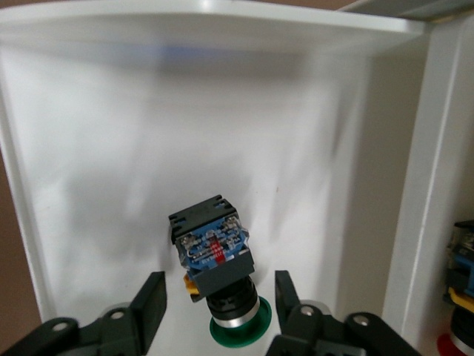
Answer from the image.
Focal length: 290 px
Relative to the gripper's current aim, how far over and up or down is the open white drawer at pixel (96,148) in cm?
Left: 6.0 cm, then up: 7.7 cm.

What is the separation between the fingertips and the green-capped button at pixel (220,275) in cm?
1.6 cm.

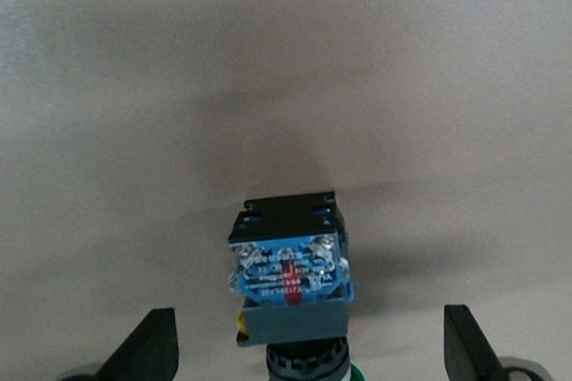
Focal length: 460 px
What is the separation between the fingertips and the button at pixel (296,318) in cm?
2.9 cm.

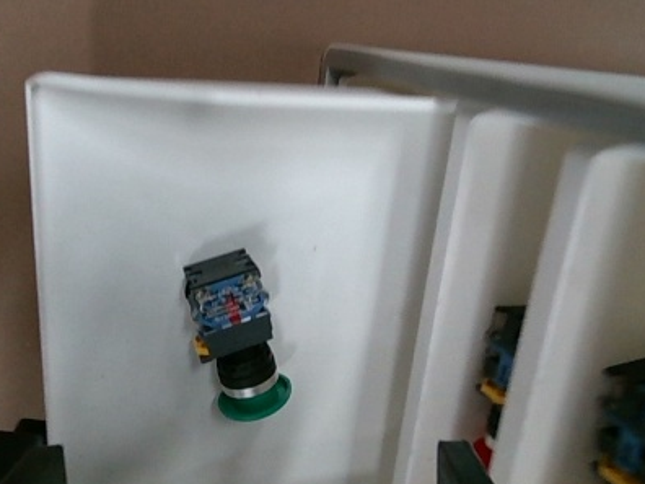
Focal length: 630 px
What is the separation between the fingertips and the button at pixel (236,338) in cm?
14.5 cm.

